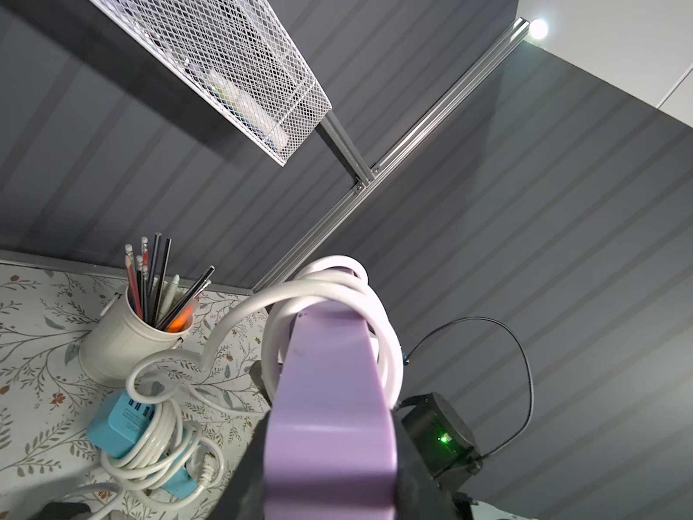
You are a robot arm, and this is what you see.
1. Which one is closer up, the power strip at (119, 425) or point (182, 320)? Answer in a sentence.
Between the power strip at (119, 425) and point (182, 320), the one closer to the camera is the power strip at (119, 425).
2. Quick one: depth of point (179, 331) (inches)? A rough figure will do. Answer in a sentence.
Relative to the camera, point (179, 331) sits at a depth of 16 inches.
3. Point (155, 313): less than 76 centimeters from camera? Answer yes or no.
Yes.
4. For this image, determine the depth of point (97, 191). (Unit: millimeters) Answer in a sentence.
The estimated depth of point (97, 191) from the camera is 411 millimeters.
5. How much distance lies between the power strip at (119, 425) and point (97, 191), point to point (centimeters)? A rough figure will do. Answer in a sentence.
Between the power strip at (119, 425) and point (97, 191), the distance is 32 centimeters.
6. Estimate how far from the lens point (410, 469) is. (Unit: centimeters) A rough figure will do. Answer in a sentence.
The camera sees point (410, 469) at a depth of 7 centimeters.
